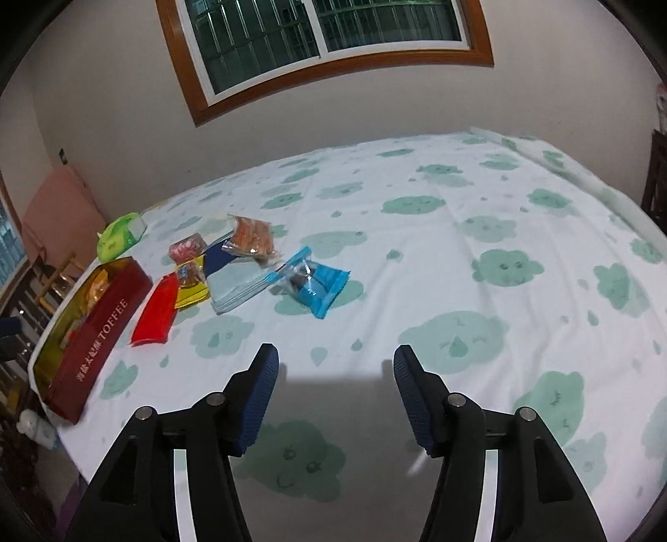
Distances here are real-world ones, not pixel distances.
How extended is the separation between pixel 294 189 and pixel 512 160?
14.98 inches

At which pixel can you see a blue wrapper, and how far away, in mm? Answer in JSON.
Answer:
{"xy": [310, 282], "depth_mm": 186}

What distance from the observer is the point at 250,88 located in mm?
953

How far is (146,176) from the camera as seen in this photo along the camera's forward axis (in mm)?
1355

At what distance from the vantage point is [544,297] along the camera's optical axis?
0.465ft

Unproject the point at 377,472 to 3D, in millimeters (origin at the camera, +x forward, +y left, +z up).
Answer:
(100, -21, -94)

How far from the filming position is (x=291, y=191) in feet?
1.27

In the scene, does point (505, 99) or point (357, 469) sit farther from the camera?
point (505, 99)

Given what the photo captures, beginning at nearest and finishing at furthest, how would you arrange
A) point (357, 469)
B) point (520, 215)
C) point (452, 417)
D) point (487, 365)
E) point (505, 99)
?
1. point (452, 417)
2. point (357, 469)
3. point (487, 365)
4. point (520, 215)
5. point (505, 99)

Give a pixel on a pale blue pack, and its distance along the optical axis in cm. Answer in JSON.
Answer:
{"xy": [238, 282], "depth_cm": 21.2}

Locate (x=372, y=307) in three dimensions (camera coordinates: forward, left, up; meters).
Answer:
(0.181, -0.027, -0.019)

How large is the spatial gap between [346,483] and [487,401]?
85mm

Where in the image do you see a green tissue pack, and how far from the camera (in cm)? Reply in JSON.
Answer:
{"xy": [120, 238], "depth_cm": 44.1}

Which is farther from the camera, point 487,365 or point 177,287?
point 177,287

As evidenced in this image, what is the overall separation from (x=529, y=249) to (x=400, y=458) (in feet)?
0.65

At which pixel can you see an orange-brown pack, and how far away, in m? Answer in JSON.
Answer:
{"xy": [249, 240], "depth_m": 0.237}

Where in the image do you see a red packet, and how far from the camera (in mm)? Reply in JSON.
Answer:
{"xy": [154, 310], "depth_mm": 224}

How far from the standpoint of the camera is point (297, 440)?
0.12 meters

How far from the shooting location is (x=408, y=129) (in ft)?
3.32

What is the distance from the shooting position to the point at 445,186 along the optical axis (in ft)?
0.96

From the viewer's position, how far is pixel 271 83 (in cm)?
93.4

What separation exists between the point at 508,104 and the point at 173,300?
1.43m

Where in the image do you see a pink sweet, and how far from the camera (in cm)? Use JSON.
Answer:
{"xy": [187, 249], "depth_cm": 27.8}
